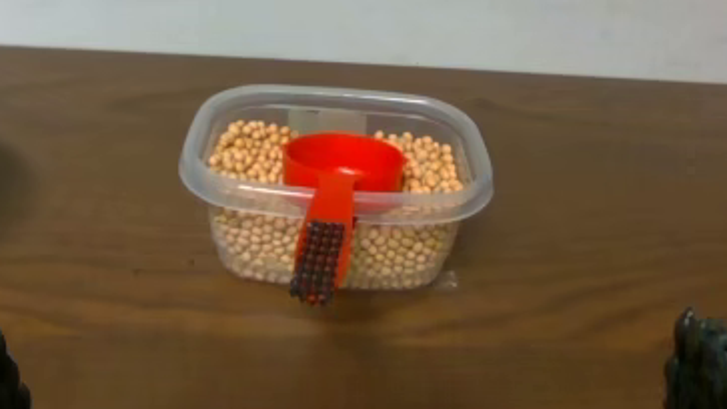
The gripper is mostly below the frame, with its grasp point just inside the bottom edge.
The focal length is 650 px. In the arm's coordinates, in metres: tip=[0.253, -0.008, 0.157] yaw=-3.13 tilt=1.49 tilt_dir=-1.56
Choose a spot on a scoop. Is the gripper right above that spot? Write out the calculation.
Scoop: at (323, 163)
Where the gripper would land: below the picture
Error right in the picture ≈ -0.001 m
Error up in the picture ≈ 0.242 m
Picture right, in the arm's axes = (cos(yaw), sin(yaw)) = (cos(-3.13), sin(-3.13)) = (-1.000, -0.012)
Picture up, in the arm's axes = (-sin(yaw), cos(yaw)) = (0.012, -1.000)
Move = error right · picture right + error up · picture up = -0.001 · (-1.000, -0.012) + 0.242 · (0.012, -1.000) = (0.004, -0.242) m
Goal = tip + move = (0.253, -0.008) + (0.004, -0.242) = (0.257, -0.250) m
Length of the move = √(0.004² + (-0.242)²) = 0.242 m
Lined up (within 0.02 m)? 0.242 ≥ 0.02, so no
